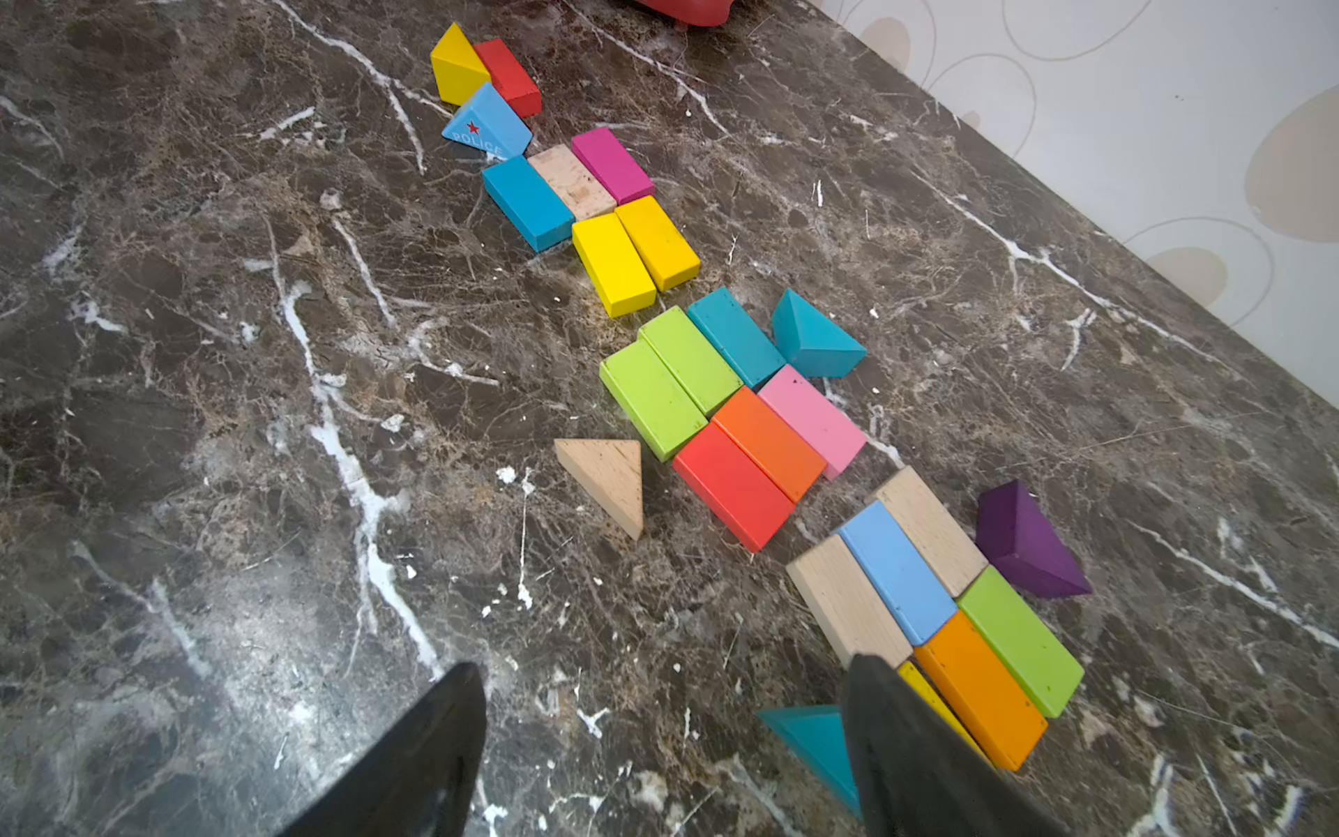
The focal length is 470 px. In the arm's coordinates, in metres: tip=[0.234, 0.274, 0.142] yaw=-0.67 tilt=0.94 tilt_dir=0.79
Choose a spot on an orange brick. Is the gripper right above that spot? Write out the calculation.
Orange brick: at (978, 687)
Going straight down, the gripper lands at: (623, 676)
Offset right in the image ≈ 0.164 m
Offset up in the image ≈ -0.003 m
Image right, in the arm's axes = (cos(yaw), sin(yaw)) = (cos(-0.67), sin(-0.67)) = (0.784, -0.621)
Image up, in the arm's axes = (-sin(yaw), cos(yaw)) = (0.621, 0.784)
Move = offset right × image right + offset up × image up = 0.164 × (0.784, -0.621) + (-0.003) × (0.621, 0.784) = (0.127, -0.104) m
New position = tip + move = (0.234, 0.274) + (0.127, -0.104) = (0.361, 0.170) m
Length of the move = √(0.127² + (-0.104)²) = 0.164 m
Lined up (within 0.02 m)? 0.164 ≥ 0.02, so no
